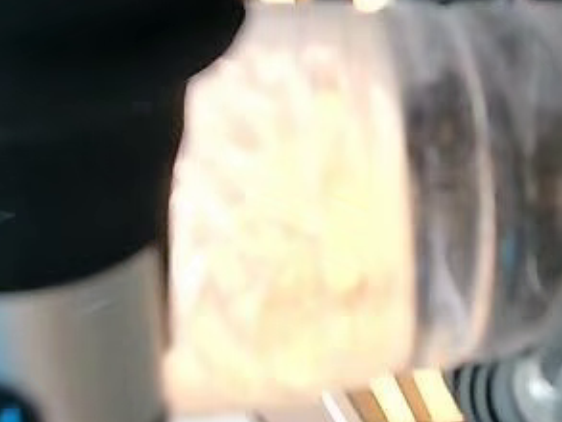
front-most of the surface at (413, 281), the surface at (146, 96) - The surface at (146, 96)
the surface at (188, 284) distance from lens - 9 centimetres
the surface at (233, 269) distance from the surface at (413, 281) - 3 centimetres
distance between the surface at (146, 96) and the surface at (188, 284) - 4 centimetres
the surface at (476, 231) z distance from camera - 9 centimetres
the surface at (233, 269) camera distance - 9 centimetres
